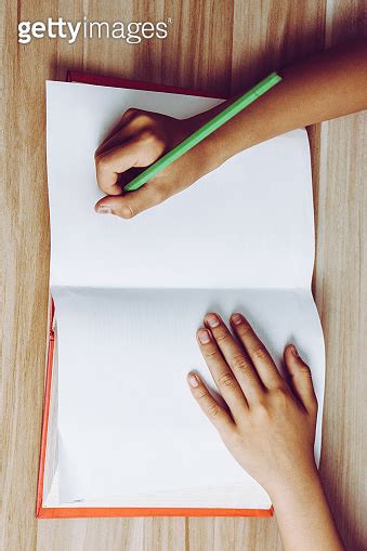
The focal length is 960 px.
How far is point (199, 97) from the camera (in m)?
0.875
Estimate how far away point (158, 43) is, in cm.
88.1
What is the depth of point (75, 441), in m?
0.832
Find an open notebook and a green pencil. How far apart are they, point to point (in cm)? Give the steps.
Open notebook: at (161, 313), depth ≈ 84.9 cm
Green pencil: at (204, 131), depth ≈ 73.6 cm
Gap across the image ≈ 14.8 cm
Depth gap = 84.9 - 73.6 = 11.3 cm
Distance = √(gap across the image² + depth gap²) = √(14.8² + 11.3²) = 18.6 cm
